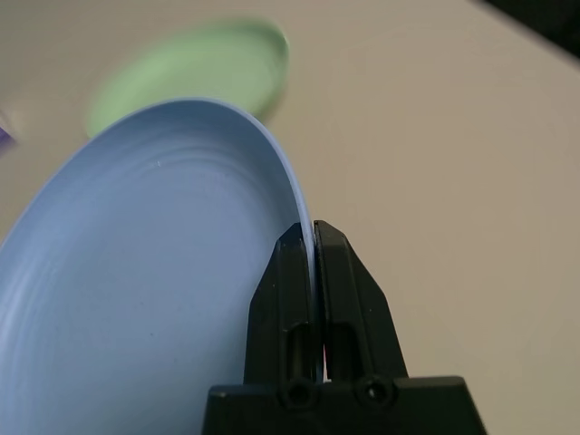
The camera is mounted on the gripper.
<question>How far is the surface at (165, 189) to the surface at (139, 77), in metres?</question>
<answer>I'd say 0.238 metres.</answer>
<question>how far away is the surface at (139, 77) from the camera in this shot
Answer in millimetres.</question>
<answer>Close to 357 millimetres.</answer>
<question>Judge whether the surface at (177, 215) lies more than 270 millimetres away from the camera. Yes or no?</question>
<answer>No</answer>
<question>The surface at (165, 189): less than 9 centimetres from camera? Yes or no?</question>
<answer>No</answer>
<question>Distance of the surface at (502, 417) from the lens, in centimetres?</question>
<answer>Roughly 15.4 centimetres from the viewpoint.</answer>
